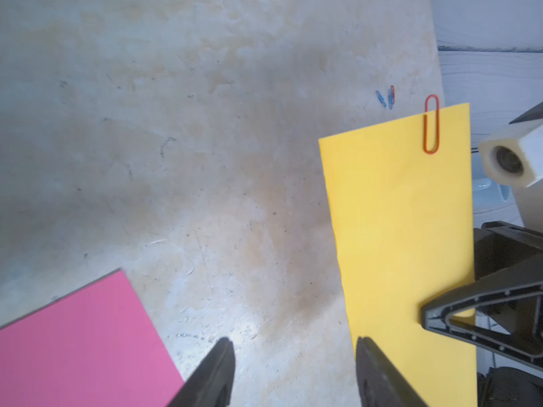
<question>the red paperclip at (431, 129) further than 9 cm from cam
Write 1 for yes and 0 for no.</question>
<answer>1</answer>
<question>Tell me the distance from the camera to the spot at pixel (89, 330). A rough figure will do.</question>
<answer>Around 14 cm.</answer>
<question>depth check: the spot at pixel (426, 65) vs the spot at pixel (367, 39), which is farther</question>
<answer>I think the spot at pixel (426, 65).</answer>
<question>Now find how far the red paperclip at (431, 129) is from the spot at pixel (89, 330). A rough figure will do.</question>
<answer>Roughly 22 cm.</answer>
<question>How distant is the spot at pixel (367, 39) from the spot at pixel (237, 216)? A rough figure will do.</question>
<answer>Roughly 30 cm.</answer>
